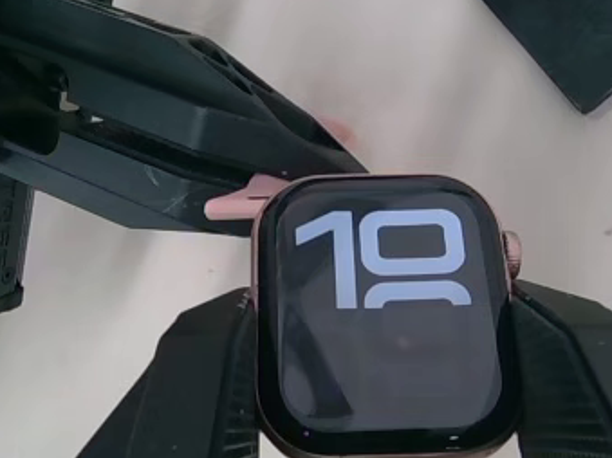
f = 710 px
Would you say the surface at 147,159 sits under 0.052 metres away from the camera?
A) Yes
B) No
B
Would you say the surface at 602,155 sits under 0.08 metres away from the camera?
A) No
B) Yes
A
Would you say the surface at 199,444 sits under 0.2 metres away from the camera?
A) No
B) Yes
B
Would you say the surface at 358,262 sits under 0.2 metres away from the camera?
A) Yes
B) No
A
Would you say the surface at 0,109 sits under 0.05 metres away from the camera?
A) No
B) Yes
A
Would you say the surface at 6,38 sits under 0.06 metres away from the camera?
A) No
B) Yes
A
